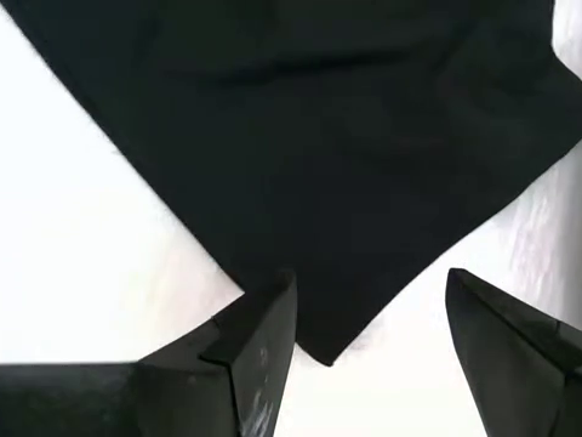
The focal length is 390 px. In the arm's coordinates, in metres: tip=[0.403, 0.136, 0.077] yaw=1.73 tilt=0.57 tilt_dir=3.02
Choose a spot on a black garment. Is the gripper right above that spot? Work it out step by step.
Black garment: at (334, 126)
Going straight down, the gripper lands at: (329, 290)
Offset right in the picture ≈ 0.001 m
Offset up in the picture ≈ 0.079 m
Picture right, in the arm's axes = (cos(yaw), sin(yaw)) = (cos(1.73), sin(1.73)) = (-0.159, 0.987)
Picture up, in the arm's axes = (-sin(yaw), cos(yaw)) = (-0.987, -0.159)
Move = offset right × picture right + offset up × picture up = 0.001 × (-0.159, 0.987) + 0.079 × (-0.987, -0.159) = (-0.078, -0.012) m
Target = tip + move = (0.403, 0.136) + (-0.078, -0.012) = (0.325, 0.124) m
Distance to move = √((-0.078)² + (-0.012)²) = 0.079 m
Lined up (within 0.02 m)? 0.079 ≥ 0.02, so no
